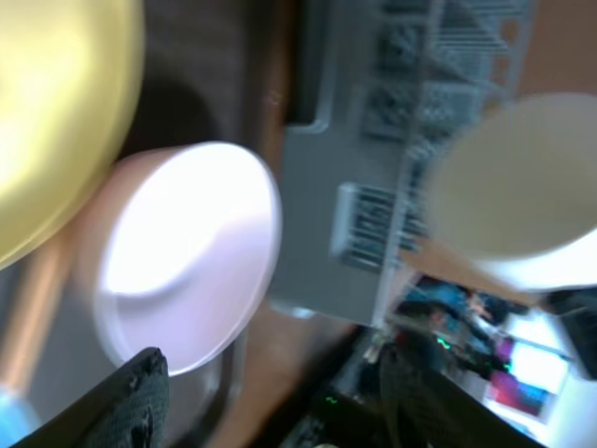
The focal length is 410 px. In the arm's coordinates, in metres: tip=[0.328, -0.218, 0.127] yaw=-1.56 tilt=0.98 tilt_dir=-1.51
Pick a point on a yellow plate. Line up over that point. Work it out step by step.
Yellow plate: pixel (8, 75)
Going straight down, the gripper lands at: (22, 244)
Error right in the image ~ 0.017 m (measured in the arm's xy plane; from this camera angle, the point appears left of the landing spot)
Error up in the image ~ 0.060 m
Image right, in the arm's axes = (cos(yaw), sin(yaw)) = (cos(-1.56), sin(-1.56)) = (0.011, -1.000)
Image up, in the arm's axes = (-sin(yaw), cos(yaw)) = (1.000, 0.011)
Move = error right * image right + error up * image up = 0.017 * (0.011, -1.000) + 0.060 * (1.000, 0.011) = (0.060, -0.016) m
Target = tip + move = (0.328, -0.218) + (0.060, -0.016) = (0.388, -0.234) m
Distance to move = sqrt(0.060**2 + (-0.016)**2) = 0.062 m
Lined up to begin with (within 0.02 m)? 0.062 >= 0.02, so no
